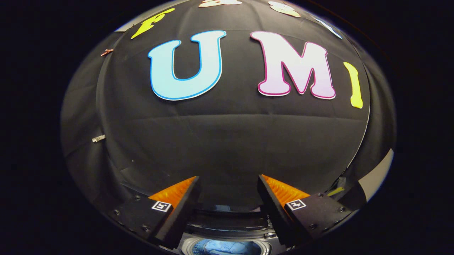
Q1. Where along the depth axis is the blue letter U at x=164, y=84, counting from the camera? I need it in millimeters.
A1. The image puts the blue letter U at x=164, y=84 at a depth of 340 mm.

